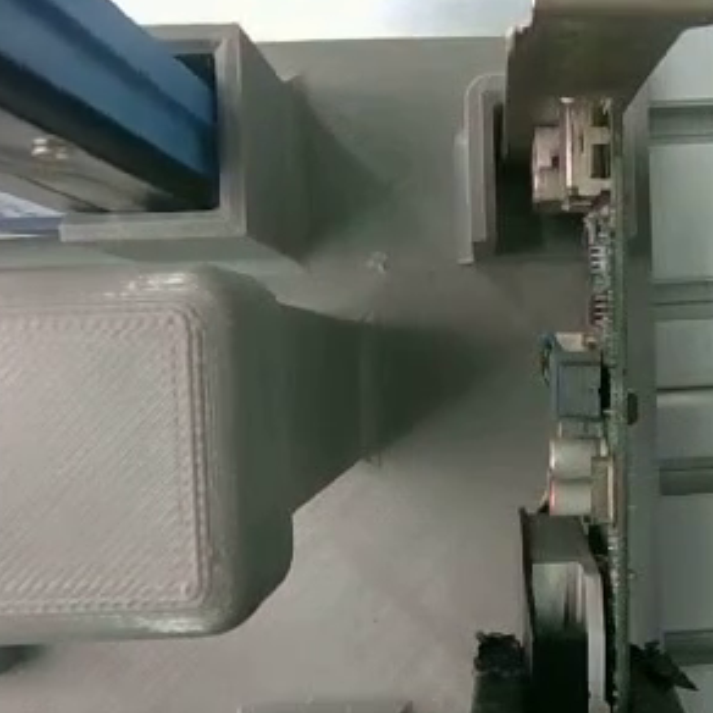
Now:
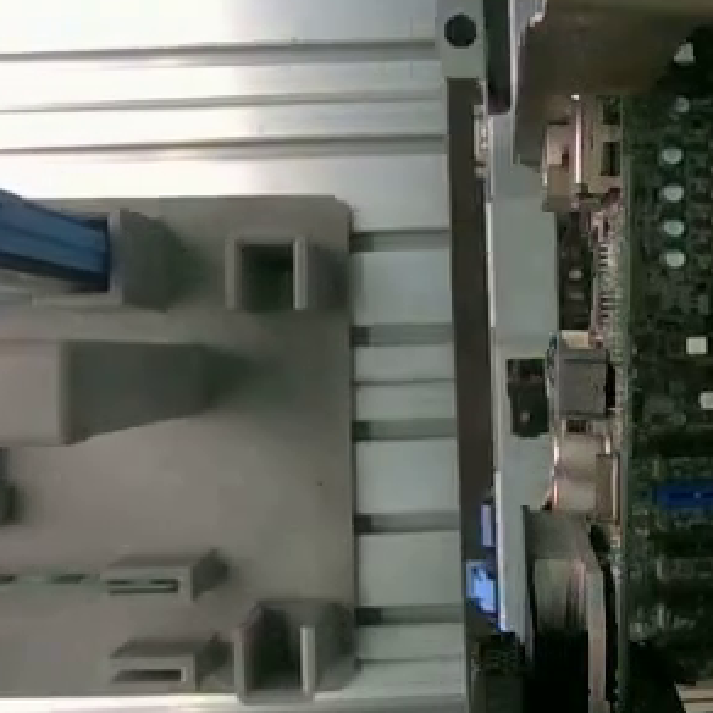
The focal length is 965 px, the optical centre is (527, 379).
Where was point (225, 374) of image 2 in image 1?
[422, 378]
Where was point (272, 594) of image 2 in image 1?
out of view
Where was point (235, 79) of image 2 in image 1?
out of view
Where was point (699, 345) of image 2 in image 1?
out of view
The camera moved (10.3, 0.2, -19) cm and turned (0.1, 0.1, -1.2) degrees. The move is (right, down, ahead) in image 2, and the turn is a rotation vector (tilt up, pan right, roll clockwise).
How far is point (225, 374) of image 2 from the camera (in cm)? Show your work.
Same point in image 1: (422, 378)
Lens distortion: small
With the camera's turn undone = (422, 378) rotated by (-0.1, -0.1, 1.2) degrees = (420, 377)
Disparity in x = 420 - 225 = 195 px
Pixels from centre = 420 - 527 = -107 px
Depth = (focal length * move right - pixels from centre * move ahead) / disparity = (965 * 10.3 - (-107) * (-19)) / 195 = (9939.5 - 2033) / 195 = 7906.5 / 195 = 40.5 cm
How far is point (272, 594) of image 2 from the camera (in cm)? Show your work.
Same point in image 1: out of view, so can't triangulate
Depth: about 40.7 cm
